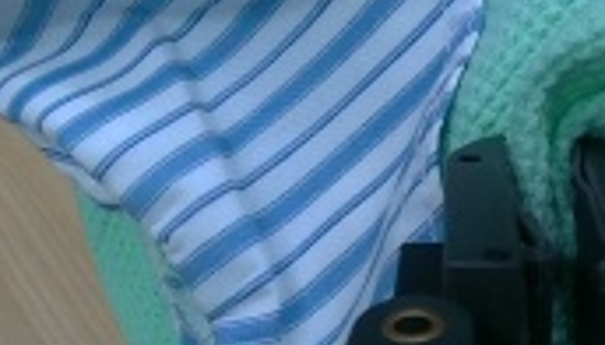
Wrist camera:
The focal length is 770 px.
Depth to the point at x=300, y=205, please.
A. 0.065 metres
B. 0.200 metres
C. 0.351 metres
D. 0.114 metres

D

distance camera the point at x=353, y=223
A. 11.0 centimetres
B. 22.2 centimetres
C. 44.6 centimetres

A

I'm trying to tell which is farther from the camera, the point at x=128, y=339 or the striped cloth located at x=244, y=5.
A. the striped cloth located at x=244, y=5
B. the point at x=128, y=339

B

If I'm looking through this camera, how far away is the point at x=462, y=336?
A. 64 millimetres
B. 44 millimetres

A

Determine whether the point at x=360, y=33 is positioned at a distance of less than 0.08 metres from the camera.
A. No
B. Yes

A

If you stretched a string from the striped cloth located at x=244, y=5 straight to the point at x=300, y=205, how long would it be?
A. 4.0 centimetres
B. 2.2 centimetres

A

